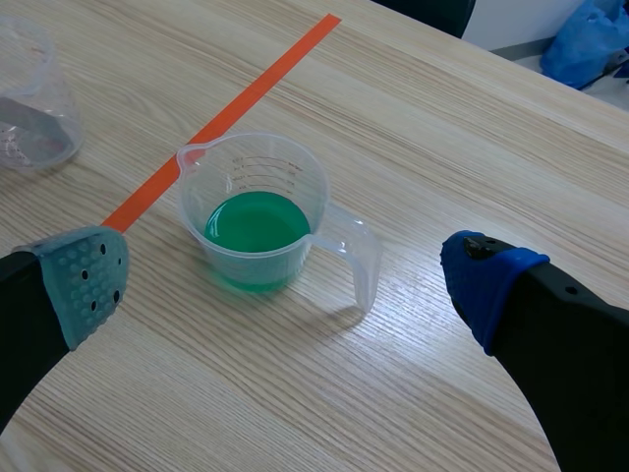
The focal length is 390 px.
How far does the spot at pixel (251, 137) sit from the green cup located at (257, 221)? Reply in plain English.
=> approx 0.069 meters
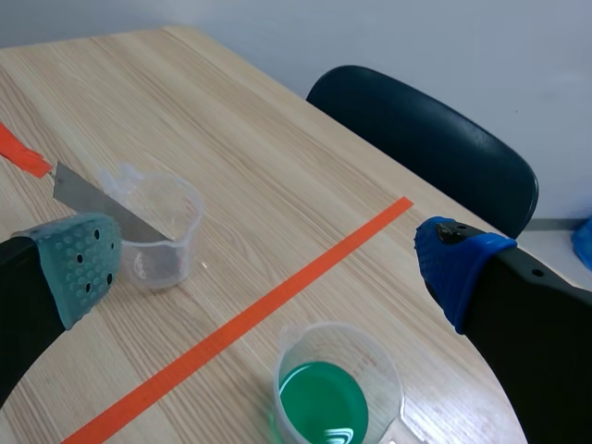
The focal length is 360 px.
How far does the spot at pixel (575, 68) sit from the spot at pixel (382, 165)? Reply in plain English.
=> approx 0.917 meters
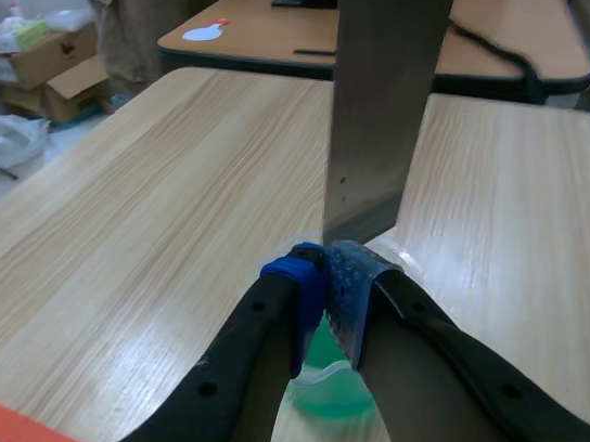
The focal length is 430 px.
How far does the spot at pixel (209, 268) sit from the spot at pixel (88, 166)? Reply in plain English.
=> approx 0.231 meters
